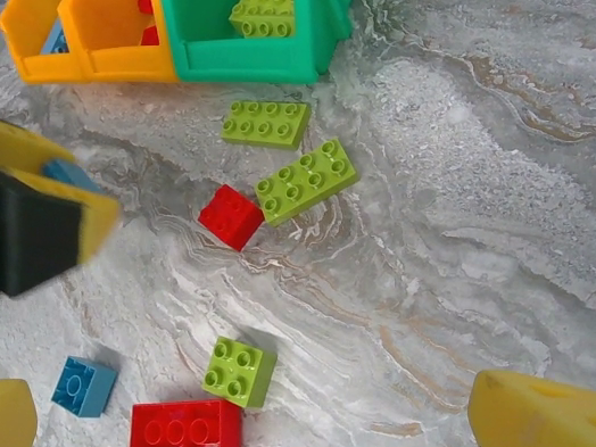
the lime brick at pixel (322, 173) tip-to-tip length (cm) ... 6.1
